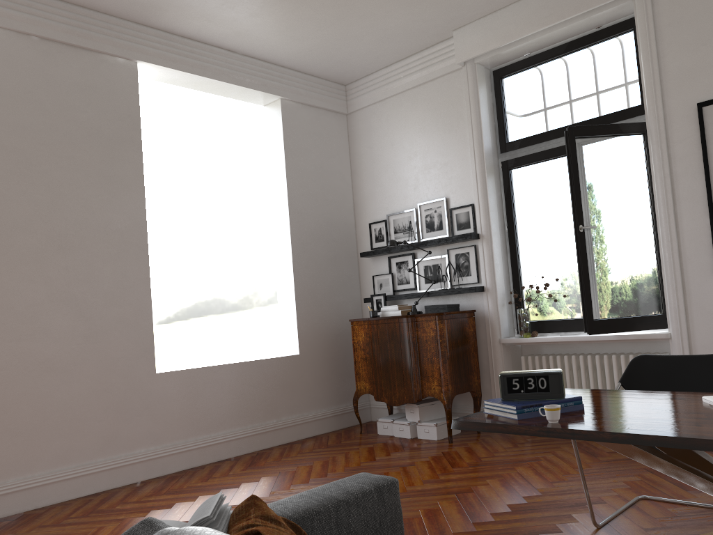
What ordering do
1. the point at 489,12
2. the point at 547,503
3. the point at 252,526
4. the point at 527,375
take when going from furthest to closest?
the point at 489,12, the point at 547,503, the point at 527,375, the point at 252,526

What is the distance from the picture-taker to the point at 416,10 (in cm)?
569

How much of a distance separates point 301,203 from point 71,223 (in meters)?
2.50

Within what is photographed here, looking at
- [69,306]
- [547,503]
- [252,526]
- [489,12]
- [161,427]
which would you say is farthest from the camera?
[489,12]

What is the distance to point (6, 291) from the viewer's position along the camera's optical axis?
4.59 m

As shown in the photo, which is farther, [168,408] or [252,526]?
[168,408]

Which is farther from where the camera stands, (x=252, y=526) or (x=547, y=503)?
(x=547, y=503)

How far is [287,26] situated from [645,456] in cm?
490

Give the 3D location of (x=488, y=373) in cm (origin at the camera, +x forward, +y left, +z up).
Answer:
(611, -131, -91)

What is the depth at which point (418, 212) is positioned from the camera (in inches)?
263

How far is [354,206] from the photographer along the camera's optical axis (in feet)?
24.1

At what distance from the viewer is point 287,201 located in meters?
6.65

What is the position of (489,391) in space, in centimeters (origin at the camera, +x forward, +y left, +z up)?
(610, -132, -109)

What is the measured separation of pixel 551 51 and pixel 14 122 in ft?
15.5

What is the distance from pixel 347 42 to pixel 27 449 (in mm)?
4659

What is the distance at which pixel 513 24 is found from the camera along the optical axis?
5697mm

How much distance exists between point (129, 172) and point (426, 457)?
3.55 metres

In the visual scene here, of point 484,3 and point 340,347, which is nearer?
point 484,3

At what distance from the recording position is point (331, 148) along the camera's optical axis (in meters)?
7.19

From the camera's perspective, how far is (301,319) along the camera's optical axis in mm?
6621

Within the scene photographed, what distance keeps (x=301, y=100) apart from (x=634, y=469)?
490cm

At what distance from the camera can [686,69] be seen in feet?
15.8

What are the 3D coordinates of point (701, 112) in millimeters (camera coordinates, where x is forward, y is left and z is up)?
(4727, -2642, 1289)
